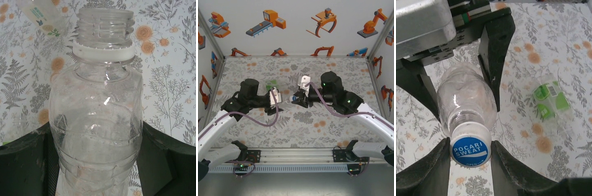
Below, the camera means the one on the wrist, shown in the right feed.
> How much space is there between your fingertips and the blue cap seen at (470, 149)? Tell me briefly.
0.6 inches in a straight line.
